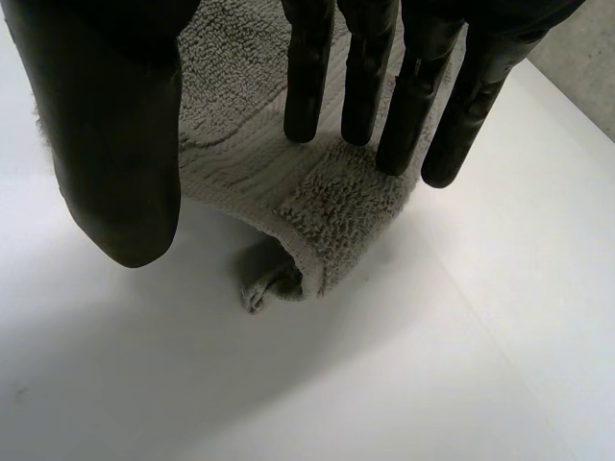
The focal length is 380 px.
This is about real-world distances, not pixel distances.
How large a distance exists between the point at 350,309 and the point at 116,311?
137mm

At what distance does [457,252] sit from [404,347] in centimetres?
10.1

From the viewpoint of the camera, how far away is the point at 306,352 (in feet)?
0.726

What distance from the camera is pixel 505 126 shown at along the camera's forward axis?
43.8cm

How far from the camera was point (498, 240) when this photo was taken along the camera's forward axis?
32.6 centimetres

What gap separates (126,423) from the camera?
179 millimetres

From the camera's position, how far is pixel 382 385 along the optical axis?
8.92 inches

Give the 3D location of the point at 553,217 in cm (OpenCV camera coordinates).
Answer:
(24.8, -1.0, 37.2)

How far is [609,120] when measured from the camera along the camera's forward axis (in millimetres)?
559

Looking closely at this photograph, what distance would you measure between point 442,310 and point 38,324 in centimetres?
24.4

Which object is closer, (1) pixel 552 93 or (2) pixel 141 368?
(2) pixel 141 368

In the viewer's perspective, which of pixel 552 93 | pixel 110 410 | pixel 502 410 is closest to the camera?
pixel 110 410

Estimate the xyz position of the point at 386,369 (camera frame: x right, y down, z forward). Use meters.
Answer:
(0.051, 0.087, 0.232)

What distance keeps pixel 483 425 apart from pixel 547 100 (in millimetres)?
499

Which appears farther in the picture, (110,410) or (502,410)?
(502,410)

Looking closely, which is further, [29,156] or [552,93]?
[552,93]

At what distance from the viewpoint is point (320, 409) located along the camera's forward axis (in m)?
0.209

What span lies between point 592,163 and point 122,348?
0.560 meters

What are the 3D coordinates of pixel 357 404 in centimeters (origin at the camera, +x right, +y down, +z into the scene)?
(3.1, 10.2, 21.7)

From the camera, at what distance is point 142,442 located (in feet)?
0.582

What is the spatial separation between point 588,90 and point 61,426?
29.16 inches

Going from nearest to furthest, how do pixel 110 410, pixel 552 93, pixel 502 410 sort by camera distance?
pixel 110 410, pixel 502 410, pixel 552 93

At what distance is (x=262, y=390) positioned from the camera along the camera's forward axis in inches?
8.05
